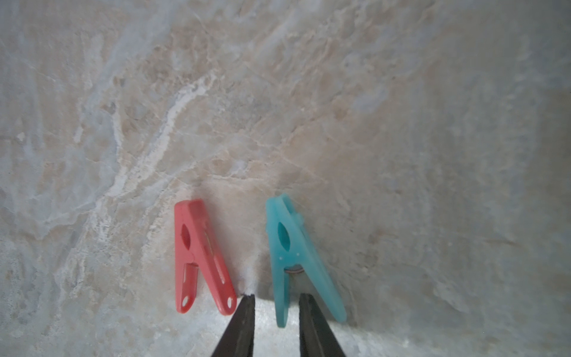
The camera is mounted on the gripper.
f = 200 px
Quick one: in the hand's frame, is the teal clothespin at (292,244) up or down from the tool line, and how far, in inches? 1.2 in up
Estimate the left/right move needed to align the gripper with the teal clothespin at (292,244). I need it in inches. 0.2 in to the right
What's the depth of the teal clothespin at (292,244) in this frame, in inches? 3.3 in
